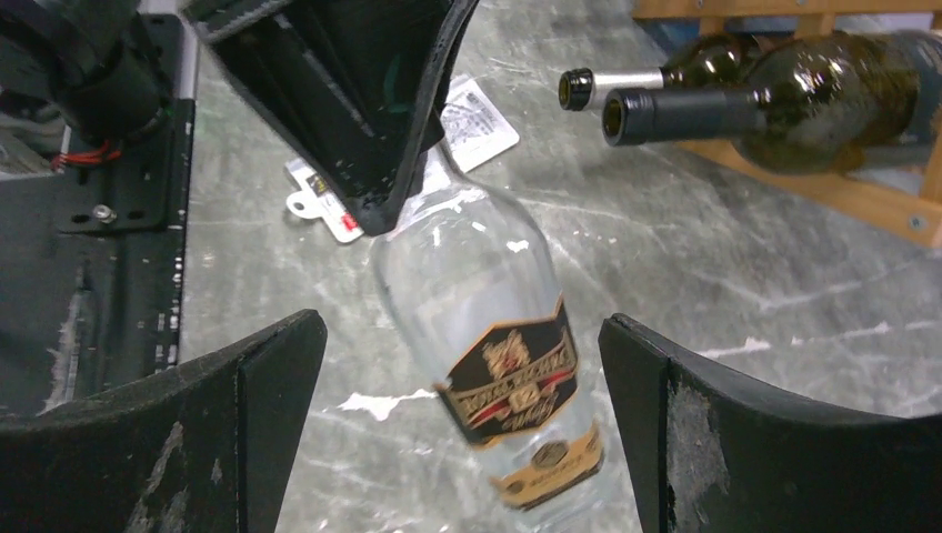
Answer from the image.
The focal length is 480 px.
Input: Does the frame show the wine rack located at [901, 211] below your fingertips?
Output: no
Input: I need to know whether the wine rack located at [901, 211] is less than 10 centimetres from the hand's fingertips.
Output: no
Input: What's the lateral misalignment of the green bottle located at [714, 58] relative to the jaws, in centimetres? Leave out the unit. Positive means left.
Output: -17.1
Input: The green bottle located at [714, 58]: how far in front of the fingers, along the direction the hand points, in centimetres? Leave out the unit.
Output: 24.8
